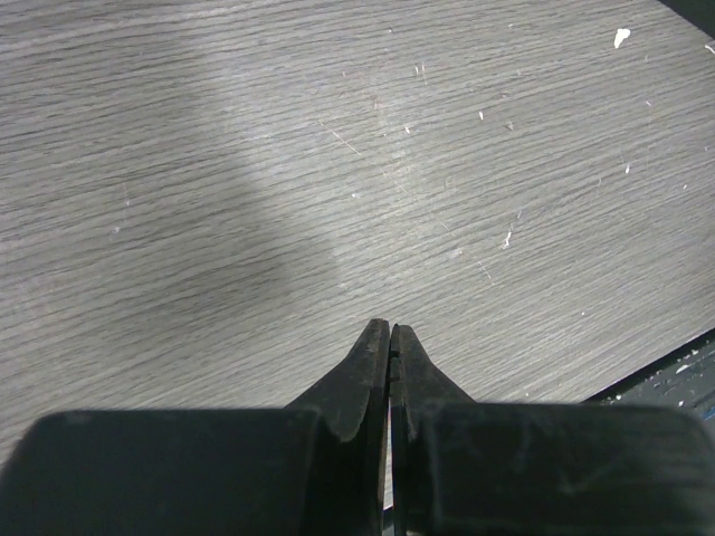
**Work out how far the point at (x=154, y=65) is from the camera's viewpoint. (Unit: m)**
0.151 metres

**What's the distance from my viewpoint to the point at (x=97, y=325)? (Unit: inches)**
6.5 inches

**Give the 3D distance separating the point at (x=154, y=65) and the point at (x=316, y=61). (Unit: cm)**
5.1 centimetres

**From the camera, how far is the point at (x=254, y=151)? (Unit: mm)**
169 millimetres

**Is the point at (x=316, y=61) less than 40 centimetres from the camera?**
yes

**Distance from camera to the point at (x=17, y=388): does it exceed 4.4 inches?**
yes

